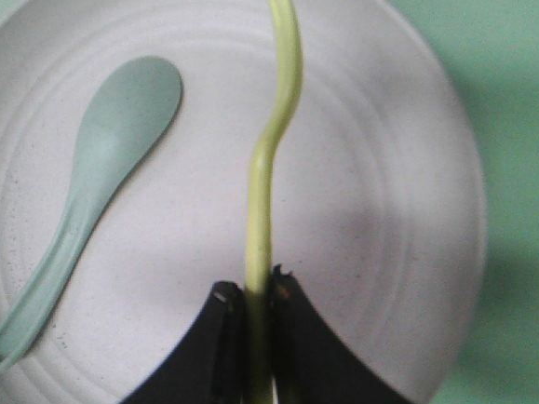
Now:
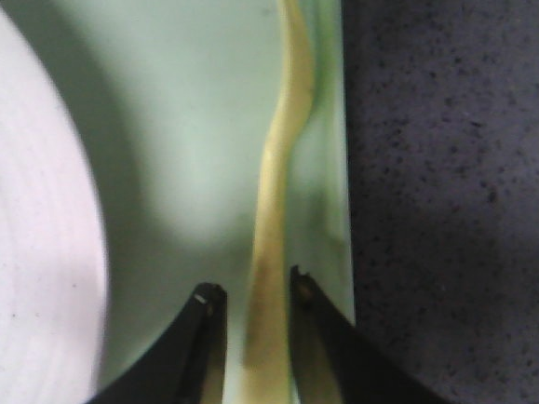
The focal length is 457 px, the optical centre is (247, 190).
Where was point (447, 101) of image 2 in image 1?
out of view
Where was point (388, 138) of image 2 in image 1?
out of view
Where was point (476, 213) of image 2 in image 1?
out of view
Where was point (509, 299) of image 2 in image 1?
out of view
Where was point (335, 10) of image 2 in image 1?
out of view
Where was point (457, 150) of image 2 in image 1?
out of view
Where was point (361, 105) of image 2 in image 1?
out of view
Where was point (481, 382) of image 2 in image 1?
out of view
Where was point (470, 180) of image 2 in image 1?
out of view
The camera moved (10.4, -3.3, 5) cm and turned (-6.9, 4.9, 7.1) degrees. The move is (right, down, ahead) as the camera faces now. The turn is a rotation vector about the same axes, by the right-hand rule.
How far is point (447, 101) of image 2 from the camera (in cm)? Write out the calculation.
Match in image 1: out of view, so can't triangulate
Depth ≈ 15.1 cm
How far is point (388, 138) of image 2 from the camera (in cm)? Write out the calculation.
Match in image 1: out of view, so can't triangulate
Depth ≈ 15.2 cm
